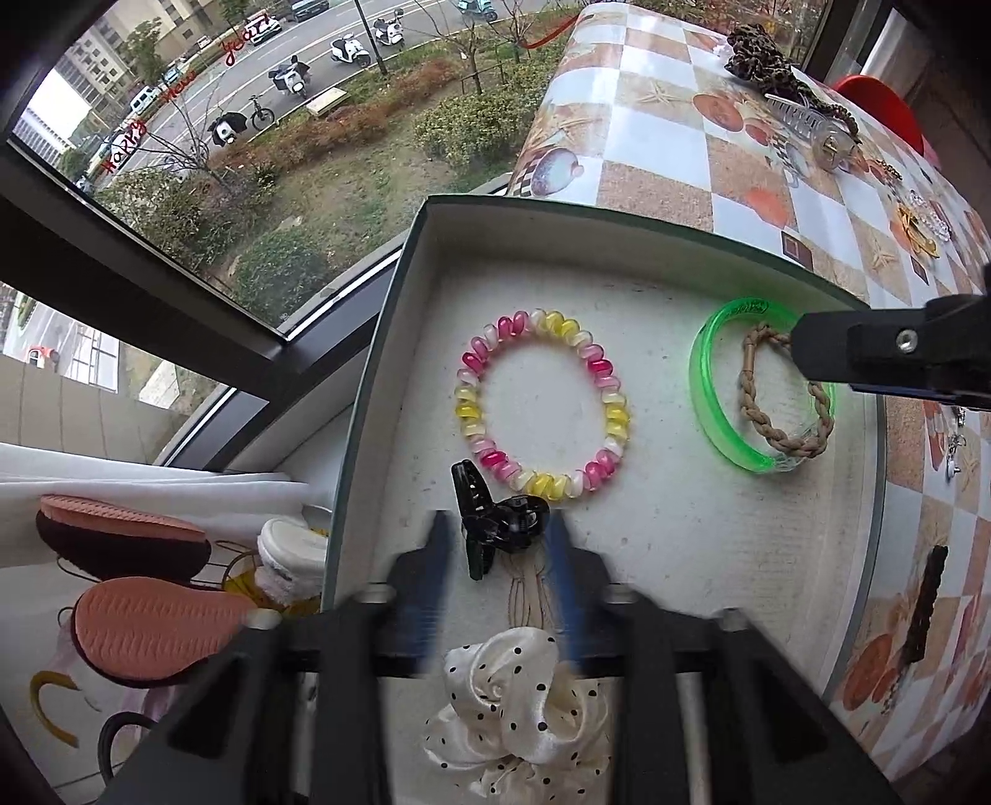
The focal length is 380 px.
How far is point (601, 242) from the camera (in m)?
0.141
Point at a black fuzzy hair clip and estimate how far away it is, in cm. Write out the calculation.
Location: (511, 524)
Opposite edges: (461, 521), (548, 506)
Size in pixels = sqrt((548 - 461)^2 + (521 - 506)^2) = 88 px
True size ≈ 3.0 cm
Distance = focal length * true size / size in pixels = 380 * 3.0 / 88 = 13.0 cm
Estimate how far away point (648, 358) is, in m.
0.147
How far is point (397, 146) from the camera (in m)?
1.300
